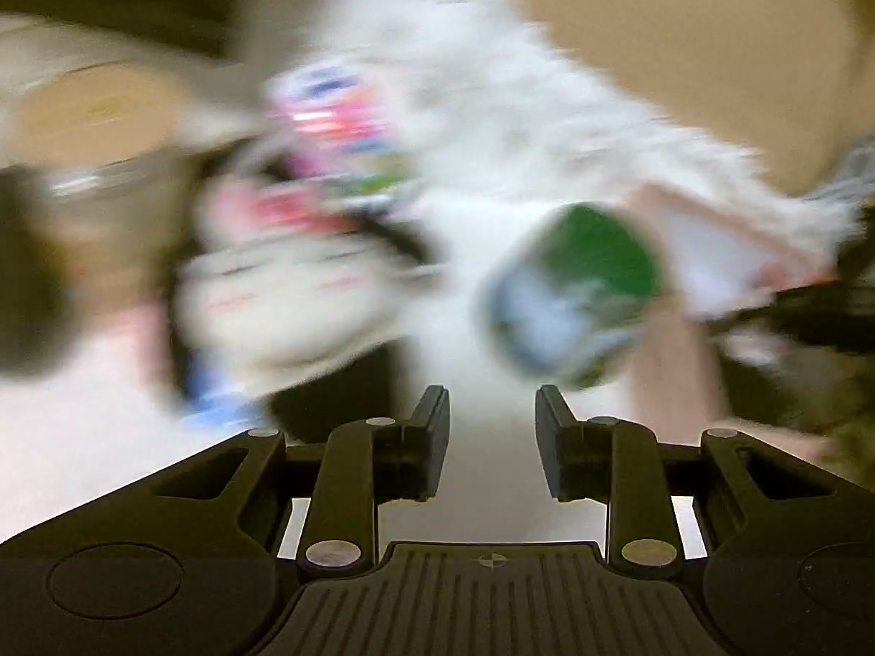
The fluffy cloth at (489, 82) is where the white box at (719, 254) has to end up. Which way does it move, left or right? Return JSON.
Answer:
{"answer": "left"}
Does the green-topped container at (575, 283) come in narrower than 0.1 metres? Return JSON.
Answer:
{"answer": true}
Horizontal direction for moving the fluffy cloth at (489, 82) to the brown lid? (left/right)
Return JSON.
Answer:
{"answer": "left"}
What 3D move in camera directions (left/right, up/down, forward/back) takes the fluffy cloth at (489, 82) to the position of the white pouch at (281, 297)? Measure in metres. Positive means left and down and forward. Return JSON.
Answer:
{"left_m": 0.077, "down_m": 0.132, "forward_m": -0.146}
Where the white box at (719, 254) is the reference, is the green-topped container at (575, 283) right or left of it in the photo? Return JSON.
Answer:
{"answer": "left"}
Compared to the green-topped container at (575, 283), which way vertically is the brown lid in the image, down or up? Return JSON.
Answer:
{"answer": "up"}
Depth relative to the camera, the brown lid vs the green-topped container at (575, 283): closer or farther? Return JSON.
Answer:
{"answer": "closer"}
